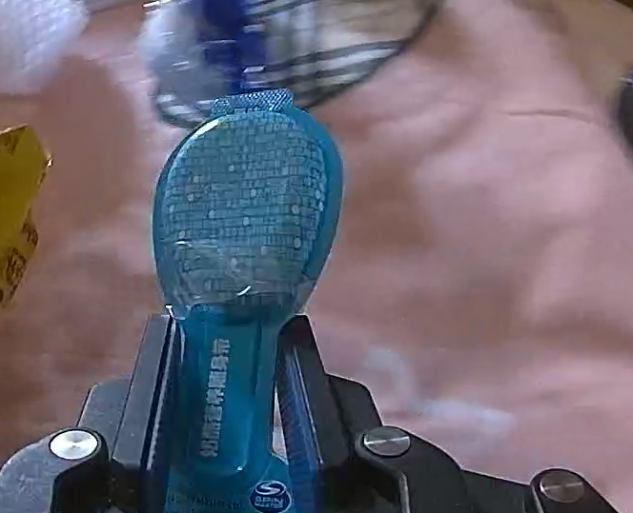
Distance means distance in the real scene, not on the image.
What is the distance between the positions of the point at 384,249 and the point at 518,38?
10.5 cm

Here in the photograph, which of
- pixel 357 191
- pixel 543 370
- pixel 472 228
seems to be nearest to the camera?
pixel 543 370

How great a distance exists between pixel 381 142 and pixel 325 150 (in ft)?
0.274

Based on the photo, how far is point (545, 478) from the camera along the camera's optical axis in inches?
3.03

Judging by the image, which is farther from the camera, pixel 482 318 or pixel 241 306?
pixel 482 318

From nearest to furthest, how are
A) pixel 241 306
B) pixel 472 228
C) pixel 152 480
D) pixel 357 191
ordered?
1. pixel 152 480
2. pixel 241 306
3. pixel 472 228
4. pixel 357 191

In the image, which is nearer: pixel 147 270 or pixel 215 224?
pixel 215 224

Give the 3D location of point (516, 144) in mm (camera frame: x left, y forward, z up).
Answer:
(-64, 177, 34)

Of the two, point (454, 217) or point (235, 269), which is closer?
point (235, 269)

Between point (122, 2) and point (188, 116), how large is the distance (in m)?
0.151

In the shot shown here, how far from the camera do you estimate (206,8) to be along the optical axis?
0.687 feet

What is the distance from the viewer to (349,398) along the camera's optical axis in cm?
9.3

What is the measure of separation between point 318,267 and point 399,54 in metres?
0.138

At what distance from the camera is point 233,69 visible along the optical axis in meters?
0.218

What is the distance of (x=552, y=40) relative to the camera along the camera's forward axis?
0.686 ft

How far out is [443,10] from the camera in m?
0.230

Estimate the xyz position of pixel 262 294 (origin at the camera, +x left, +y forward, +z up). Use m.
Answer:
(0.010, 0.113, -0.007)

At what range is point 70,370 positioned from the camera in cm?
17.5

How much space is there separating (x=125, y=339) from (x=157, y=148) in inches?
3.53

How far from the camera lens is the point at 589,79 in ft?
0.643

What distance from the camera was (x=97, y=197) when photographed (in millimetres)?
223

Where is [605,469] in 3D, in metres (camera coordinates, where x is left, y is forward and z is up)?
(-0.067, 0.116, -0.049)

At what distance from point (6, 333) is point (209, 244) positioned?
0.389 ft
